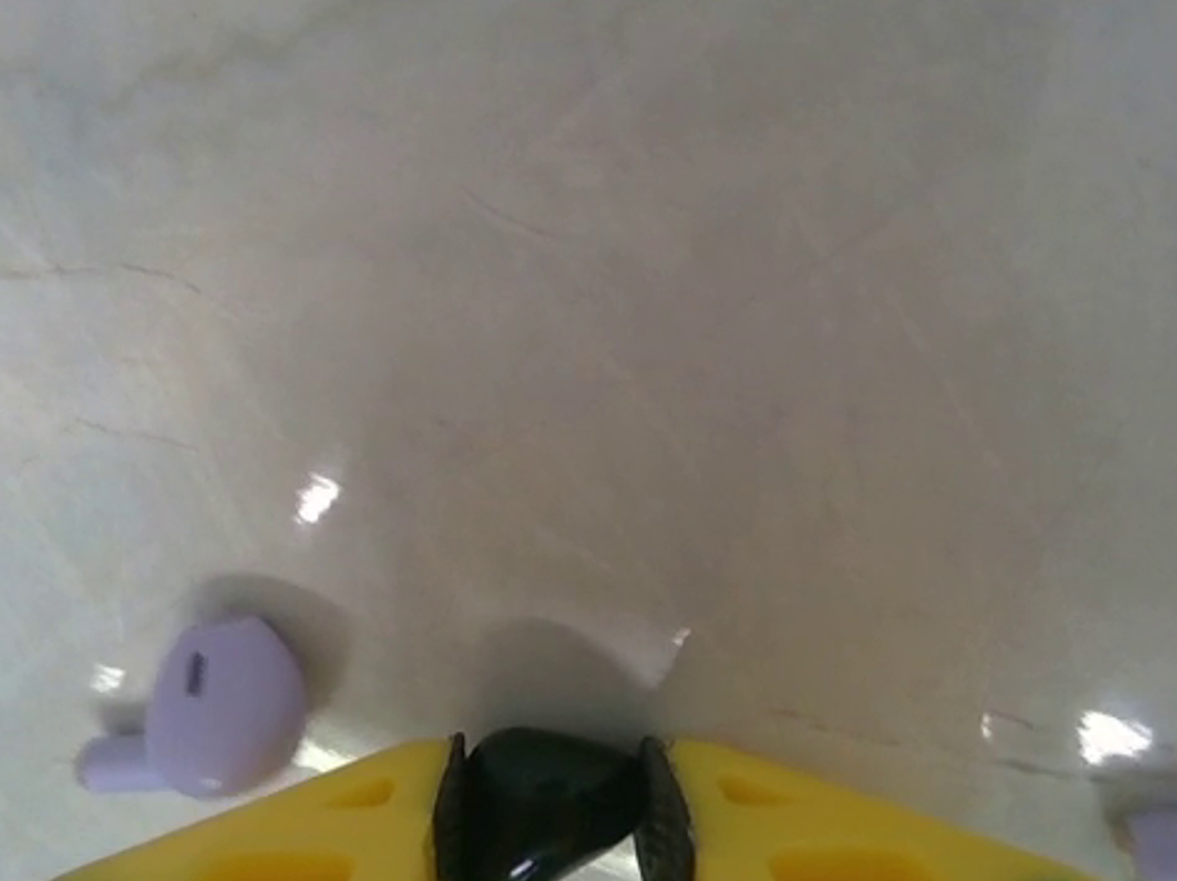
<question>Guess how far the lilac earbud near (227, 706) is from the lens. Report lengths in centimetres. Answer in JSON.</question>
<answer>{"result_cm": 9.1}</answer>
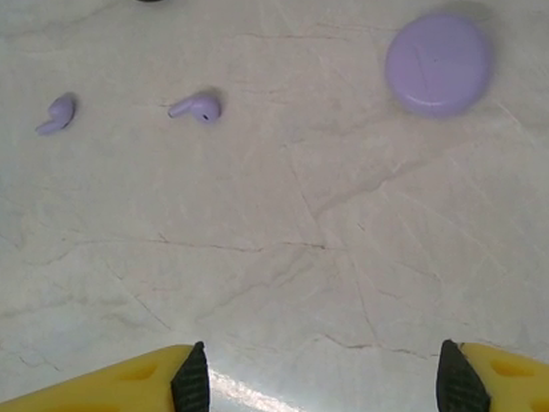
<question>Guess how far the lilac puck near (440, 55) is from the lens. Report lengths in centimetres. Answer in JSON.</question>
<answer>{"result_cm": 24.2}</answer>
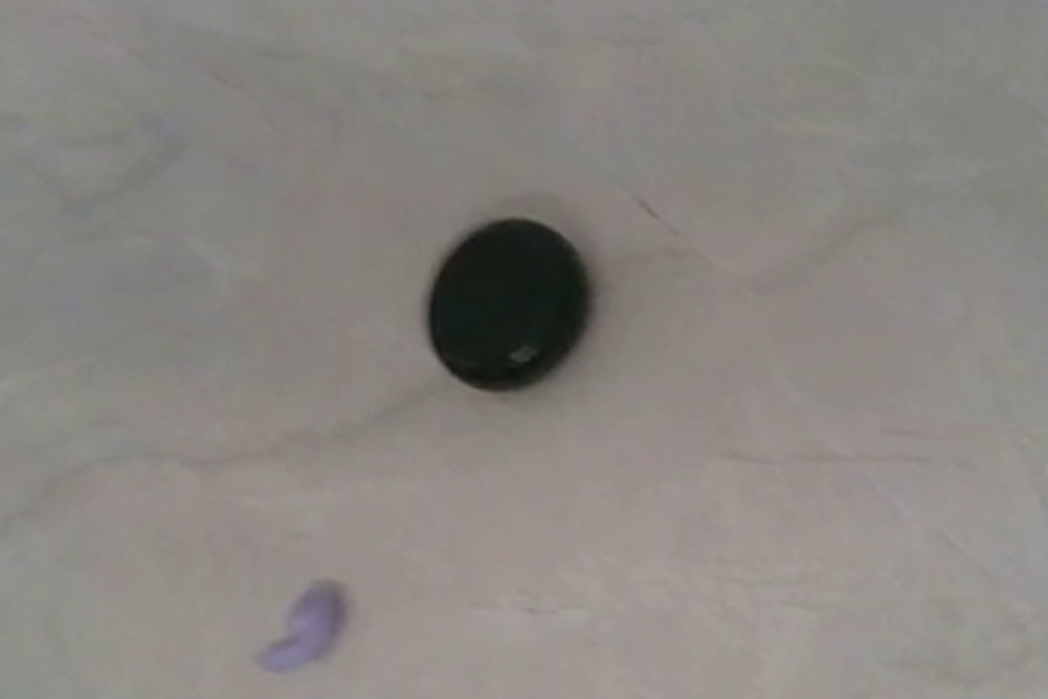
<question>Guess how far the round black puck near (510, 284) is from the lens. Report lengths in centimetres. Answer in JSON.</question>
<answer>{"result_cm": 32.7}</answer>
